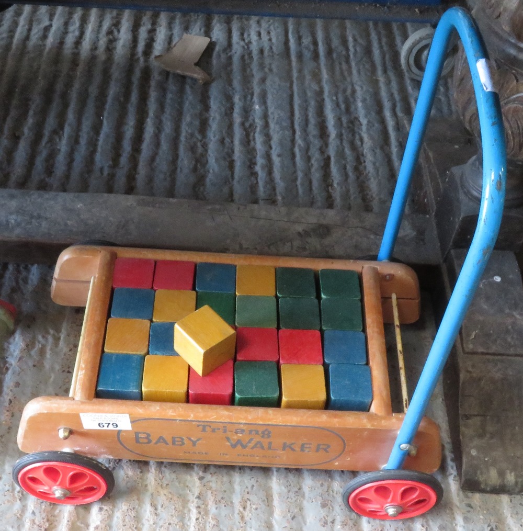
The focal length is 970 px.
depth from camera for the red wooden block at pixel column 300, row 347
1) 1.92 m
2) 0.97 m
2)
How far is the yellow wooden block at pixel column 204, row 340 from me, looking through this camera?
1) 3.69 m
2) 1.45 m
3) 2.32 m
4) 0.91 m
4)
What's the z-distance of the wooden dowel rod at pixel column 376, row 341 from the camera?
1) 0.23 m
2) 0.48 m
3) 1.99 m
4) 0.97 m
4)
